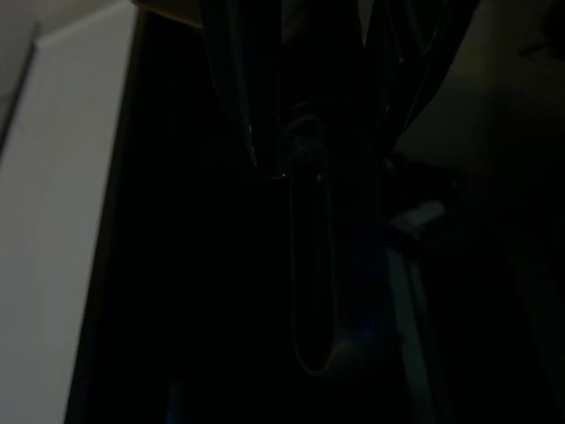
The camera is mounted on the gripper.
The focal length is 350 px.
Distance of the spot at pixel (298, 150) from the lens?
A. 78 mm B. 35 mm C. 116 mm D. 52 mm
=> A
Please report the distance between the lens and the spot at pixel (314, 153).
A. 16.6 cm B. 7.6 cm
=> B
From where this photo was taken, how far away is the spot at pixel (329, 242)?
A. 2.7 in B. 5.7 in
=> A
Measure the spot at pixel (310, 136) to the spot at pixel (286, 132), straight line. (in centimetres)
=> 0.6 cm
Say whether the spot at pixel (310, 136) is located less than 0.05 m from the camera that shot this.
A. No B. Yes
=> A
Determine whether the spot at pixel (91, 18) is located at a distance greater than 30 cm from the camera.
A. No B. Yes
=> B
